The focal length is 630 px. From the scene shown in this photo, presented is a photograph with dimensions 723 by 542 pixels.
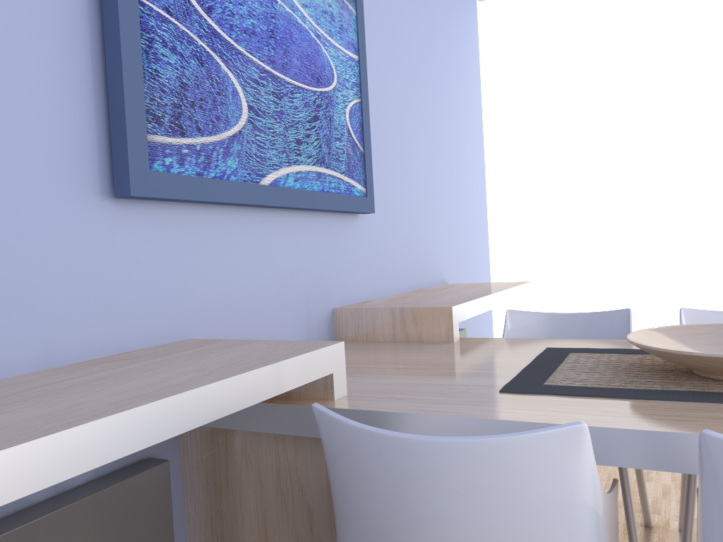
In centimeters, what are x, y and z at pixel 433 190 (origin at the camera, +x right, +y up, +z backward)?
(38, 43, -333)

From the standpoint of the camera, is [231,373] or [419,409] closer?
[231,373]

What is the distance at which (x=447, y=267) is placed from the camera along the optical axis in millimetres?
3472

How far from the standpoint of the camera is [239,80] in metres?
1.75

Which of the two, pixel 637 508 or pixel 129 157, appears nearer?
pixel 129 157

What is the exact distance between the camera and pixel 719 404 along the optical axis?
3.85 ft

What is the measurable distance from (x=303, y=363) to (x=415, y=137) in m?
2.07

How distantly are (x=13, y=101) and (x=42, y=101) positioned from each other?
0.06 meters

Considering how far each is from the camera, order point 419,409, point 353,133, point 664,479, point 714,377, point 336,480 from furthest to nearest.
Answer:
point 664,479 > point 353,133 > point 714,377 > point 419,409 > point 336,480

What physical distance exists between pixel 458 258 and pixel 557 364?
206 centimetres

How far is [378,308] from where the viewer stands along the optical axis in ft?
7.32

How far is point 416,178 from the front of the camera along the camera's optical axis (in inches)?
123

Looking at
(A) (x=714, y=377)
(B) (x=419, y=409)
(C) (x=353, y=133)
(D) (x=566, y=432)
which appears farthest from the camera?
(C) (x=353, y=133)

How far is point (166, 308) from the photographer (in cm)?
157

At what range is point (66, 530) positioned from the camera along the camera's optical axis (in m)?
1.20

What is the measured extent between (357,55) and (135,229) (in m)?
1.30

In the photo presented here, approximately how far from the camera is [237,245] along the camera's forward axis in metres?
1.83

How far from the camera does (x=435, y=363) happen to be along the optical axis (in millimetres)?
1746

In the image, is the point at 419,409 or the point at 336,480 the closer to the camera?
the point at 336,480

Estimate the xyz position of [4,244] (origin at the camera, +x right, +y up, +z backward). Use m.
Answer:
(-0.68, 0.05, -1.20)

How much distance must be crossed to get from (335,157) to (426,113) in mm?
1196

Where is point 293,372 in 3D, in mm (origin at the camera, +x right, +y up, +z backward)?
(-134, -200, -1236)

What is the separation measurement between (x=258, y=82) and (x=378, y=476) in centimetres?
128
